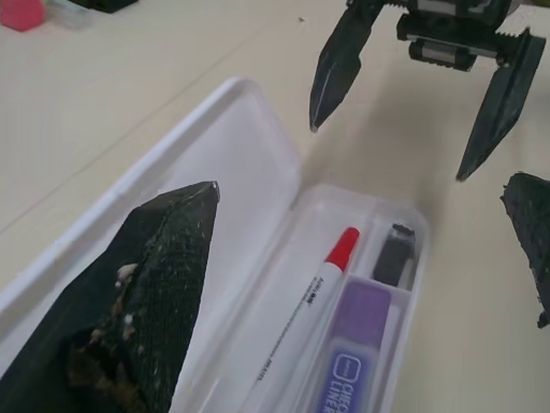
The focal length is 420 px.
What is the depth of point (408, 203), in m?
0.296
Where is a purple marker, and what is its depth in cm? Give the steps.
Location: (357, 331)
Edge pixels: (327, 344), (377, 355)
Span in the image = sqrt((377 - 327)**2 + (355 - 344)**2) = 51 px
Actual span ~ 2.5 cm
Distance = focal length * actual span / span in the image = 420 * 2.5 / 51 = 20.6 cm
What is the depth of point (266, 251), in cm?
26.1
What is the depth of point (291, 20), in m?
0.528
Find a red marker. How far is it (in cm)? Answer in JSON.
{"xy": [278, 367], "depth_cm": 21.5}
